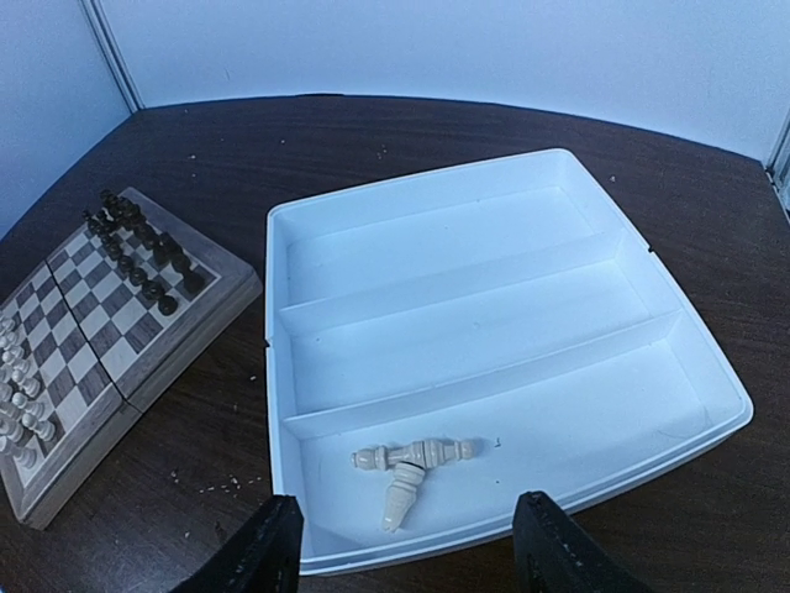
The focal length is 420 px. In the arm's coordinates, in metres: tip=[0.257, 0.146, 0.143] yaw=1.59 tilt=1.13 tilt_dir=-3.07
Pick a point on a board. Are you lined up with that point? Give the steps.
Board: at (103, 351)
Spot straight below the gripper: (433, 552)
Gap right in the picture ≈ -0.259 m
Gap up in the picture ≈ 0.129 m
Picture right, in the arm's axes = (cos(yaw), sin(yaw)) = (cos(1.59), sin(1.59)) = (-0.019, 1.000)
Picture up, in the arm's axes = (-sin(yaw), cos(yaw)) = (-1.000, -0.019)
Move = gap right * picture right + gap up * picture up = -0.259 * (-0.019, 1.000) + 0.129 * (-1.000, -0.019) = (-0.124, -0.261) m
New position = tip + move = (0.257, 0.146) + (-0.124, -0.261) = (0.133, -0.115) m
Length of the move = sqrt((-0.124)^2 + (-0.261)^2) = 0.289 m
Lined up (within 0.02 m)? 0.289 >= 0.02, so no
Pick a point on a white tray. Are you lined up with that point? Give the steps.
White tray: at (484, 302)
Spot straight below the gripper: (433, 552)
Gap right in the picture ≈ 0.041 m
Gap up in the picture ≈ 0.169 m
Picture right, in the arm's axes = (cos(yaw), sin(yaw)) = (cos(1.59), sin(1.59)) = (-0.019, 1.000)
Picture up, in the arm's axes = (-sin(yaw), cos(yaw)) = (-1.000, -0.019)
Move = gap right * picture right + gap up * picture up = 0.041 * (-0.019, 1.000) + 0.169 * (-1.000, -0.019) = (-0.170, 0.038) m
New position = tip + move = (0.257, 0.146) + (-0.170, 0.038) = (0.087, 0.184) m
Length of the move = sqrt((-0.170)^2 + 0.038^2) = 0.174 m
Lined up (within 0.02 m)? 0.174 >= 0.02, so no
